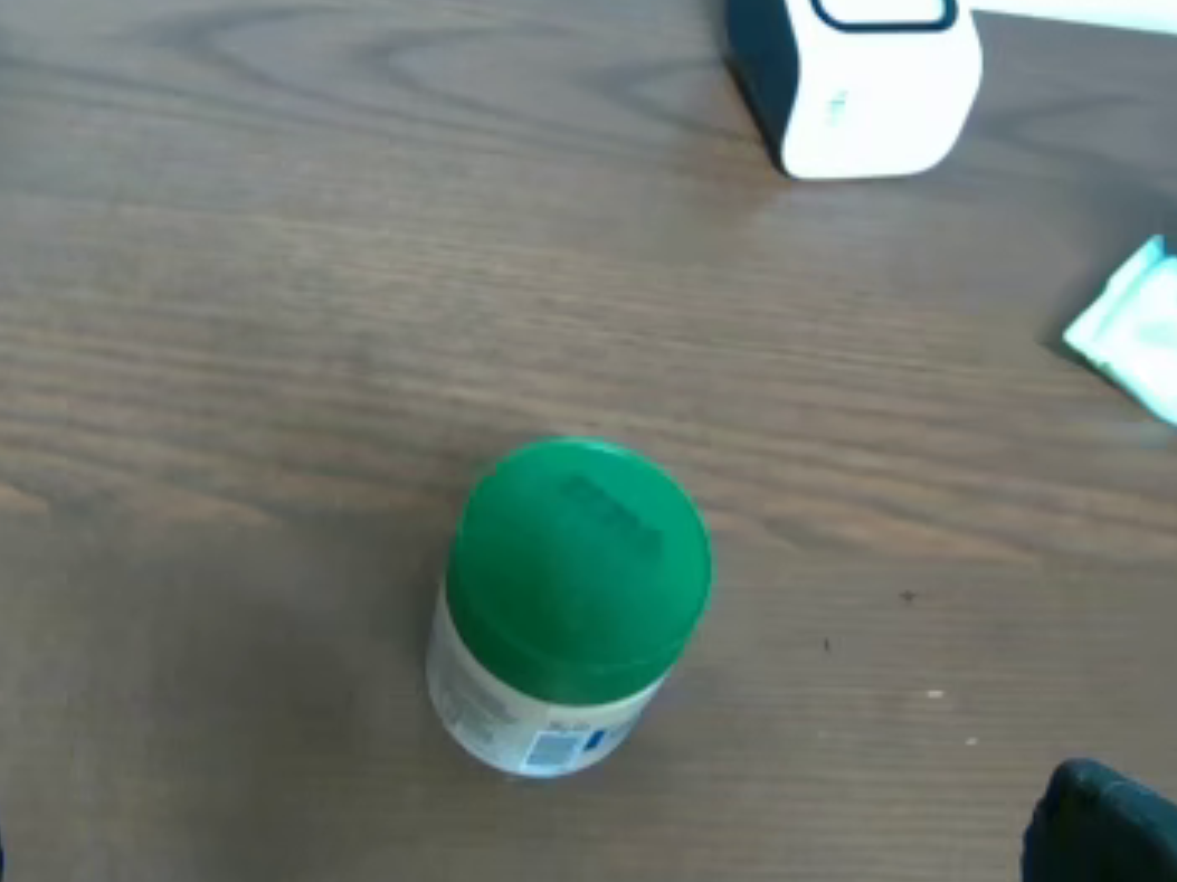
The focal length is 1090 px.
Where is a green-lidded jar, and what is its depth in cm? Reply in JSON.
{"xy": [575, 591], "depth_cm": 26.6}
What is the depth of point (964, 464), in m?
0.415
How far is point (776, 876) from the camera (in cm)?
31.7
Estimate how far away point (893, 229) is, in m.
0.488
